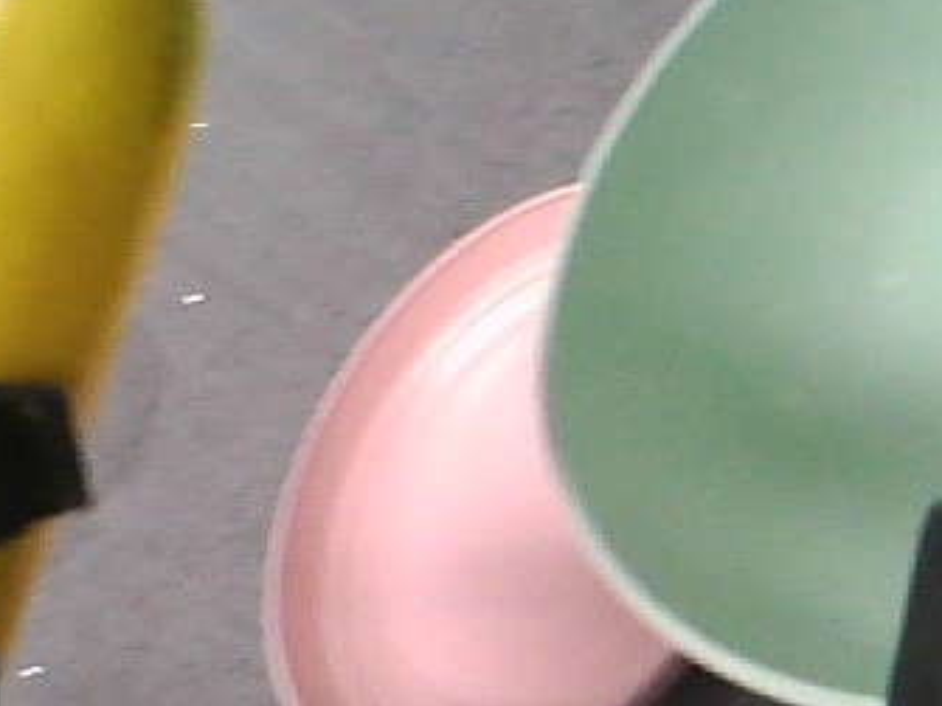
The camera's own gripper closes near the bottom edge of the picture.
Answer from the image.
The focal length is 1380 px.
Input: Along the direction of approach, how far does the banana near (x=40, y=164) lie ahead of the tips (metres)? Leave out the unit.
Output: 0.079
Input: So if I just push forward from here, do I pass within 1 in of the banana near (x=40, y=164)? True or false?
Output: False.
